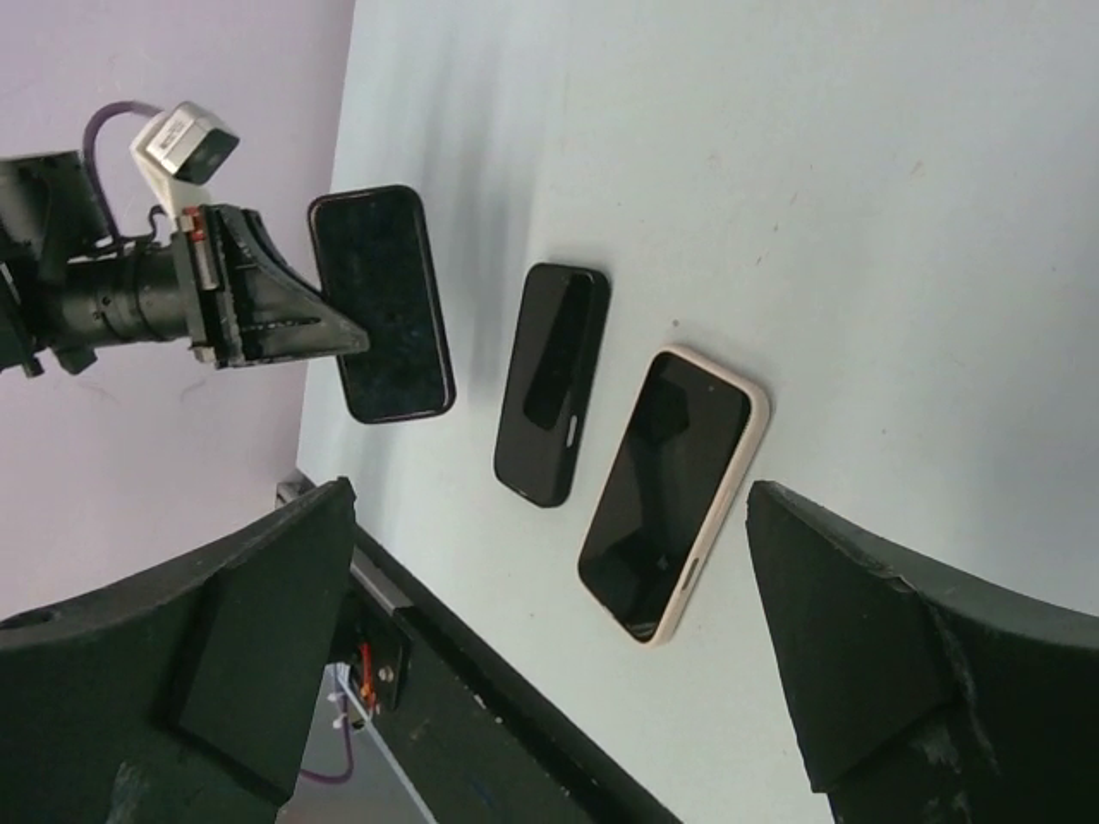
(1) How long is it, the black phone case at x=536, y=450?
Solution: A ruler laid along the black phone case at x=536, y=450 would read about 15.0 cm.
